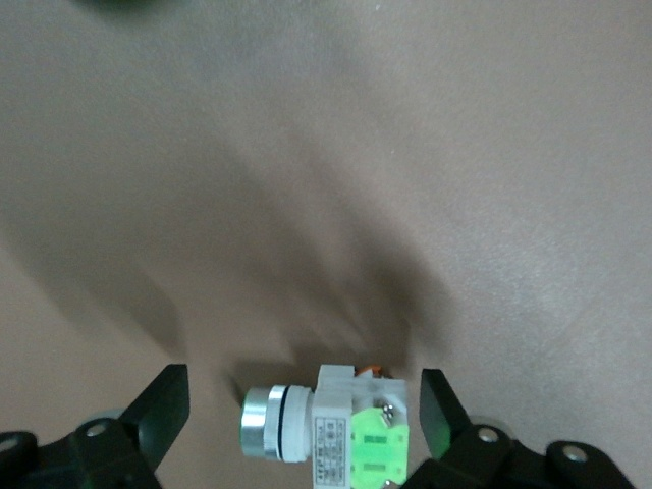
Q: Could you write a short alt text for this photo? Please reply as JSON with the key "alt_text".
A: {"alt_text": "A small part with a silver end and a bright green section sits between two black gripper fingers on a plain, shadowed surface."}
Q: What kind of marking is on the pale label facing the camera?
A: Small dark printed text and lines
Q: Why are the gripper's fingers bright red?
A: They aren't red; they're black.
Q: Does the point at <511, 427> appear closer to the camera than the point at <555, 175> in this picture?
A: no
